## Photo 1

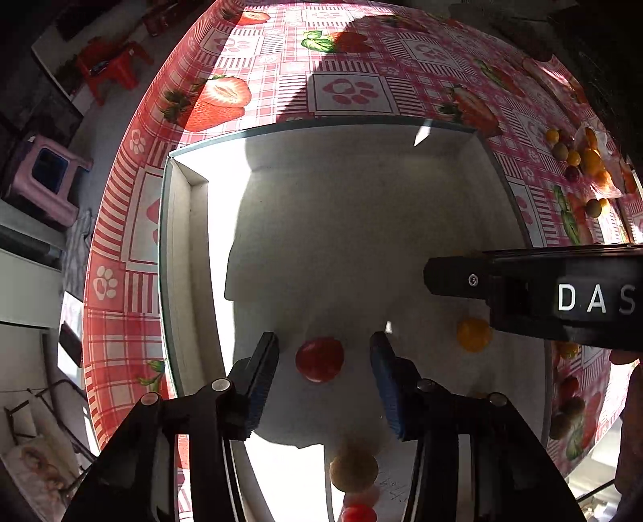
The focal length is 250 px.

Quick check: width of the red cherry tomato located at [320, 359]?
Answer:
The width of the red cherry tomato located at [320, 359] is 2.4 cm.
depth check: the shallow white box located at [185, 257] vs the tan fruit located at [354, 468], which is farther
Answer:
Of the shallow white box located at [185, 257] and the tan fruit located at [354, 468], the one with the larger depth is the shallow white box.
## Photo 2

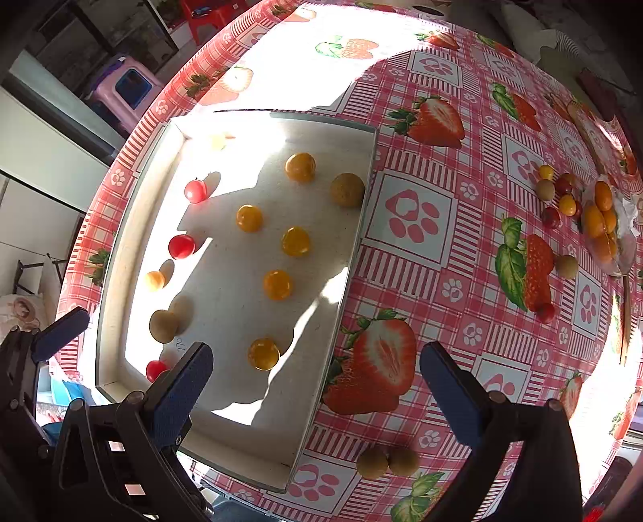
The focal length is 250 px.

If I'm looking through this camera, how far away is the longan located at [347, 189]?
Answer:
The distance between the lens and the longan located at [347, 189] is 17.4 cm.
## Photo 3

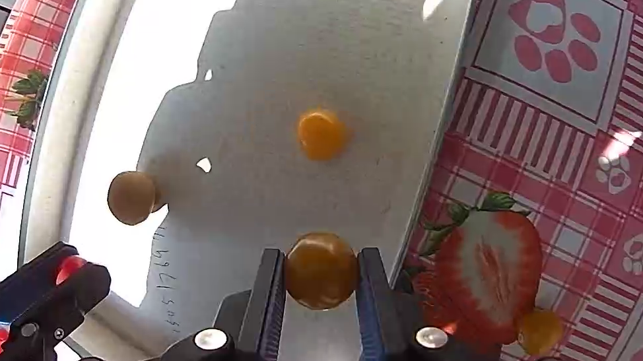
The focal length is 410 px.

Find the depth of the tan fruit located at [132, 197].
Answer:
The z-distance from the camera to the tan fruit located at [132, 197] is 19.0 cm.
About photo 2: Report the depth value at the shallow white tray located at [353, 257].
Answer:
The camera is separated from the shallow white tray located at [353, 257] by 15.3 cm.
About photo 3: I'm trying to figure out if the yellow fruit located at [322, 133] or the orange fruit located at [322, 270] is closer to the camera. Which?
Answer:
Of the yellow fruit located at [322, 133] and the orange fruit located at [322, 270], the one in front from the camera's view is the orange fruit.
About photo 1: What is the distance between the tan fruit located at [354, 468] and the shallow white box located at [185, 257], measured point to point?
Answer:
The vector from the tan fruit located at [354, 468] to the shallow white box located at [185, 257] has a length of 14.9 cm.
